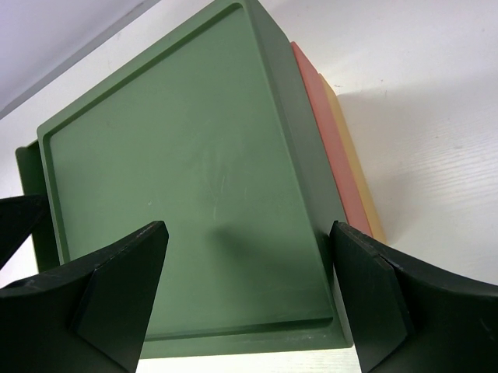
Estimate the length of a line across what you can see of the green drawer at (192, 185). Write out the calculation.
Actual size ≈ 17.2 cm
Endpoints: (166, 36), (222, 352)
Apparent size = √((222 - 166)² + (352 - 36)²) = 321 px
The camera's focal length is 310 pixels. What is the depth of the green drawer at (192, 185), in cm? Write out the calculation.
Depth = focal length · actual size / apparent size = 310 · 17.2 / 321 = 16.6 cm
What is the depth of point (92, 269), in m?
0.086
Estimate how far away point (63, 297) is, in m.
0.069
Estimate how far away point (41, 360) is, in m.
0.065
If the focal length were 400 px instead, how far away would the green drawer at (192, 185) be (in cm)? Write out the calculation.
Depth = focal length · actual size / apparent size = 400 · 17.2 / 321 = 21.4 cm
